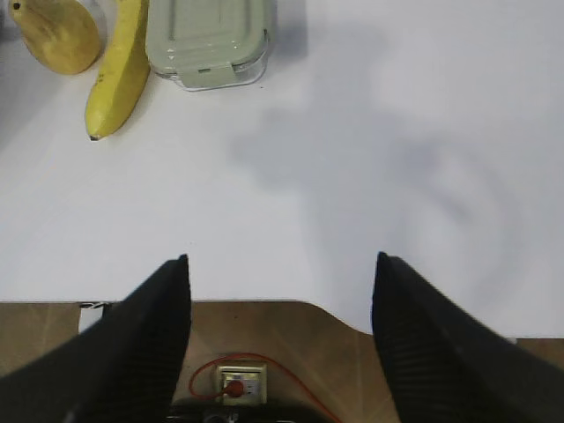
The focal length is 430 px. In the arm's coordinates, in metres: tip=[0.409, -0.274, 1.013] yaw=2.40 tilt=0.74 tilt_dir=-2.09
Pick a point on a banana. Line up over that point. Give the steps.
Banana: at (116, 92)
Where the gripper would land: (331, 311)
Error right in the image ≈ -0.180 m
Error up in the image ≈ 0.190 m
Image right, in the arm's axes = (cos(yaw), sin(yaw)) = (cos(2.40), sin(2.40)) = (-0.737, 0.675)
Image up, in the arm's axes = (-sin(yaw), cos(yaw)) = (-0.675, -0.737)
Move = error right × image right + error up × image up = -0.180 × (-0.737, 0.675) + 0.190 × (-0.675, -0.737) = (0.004, -0.262) m
New position = tip + move = (0.409, -0.274) + (0.004, -0.262) = (0.413, -0.536) m
Distance to move = √(0.004² + (-0.262)²) = 0.262 m
Lined up before moving (within 0.02 m)? 0.262 ≥ 0.02, so no
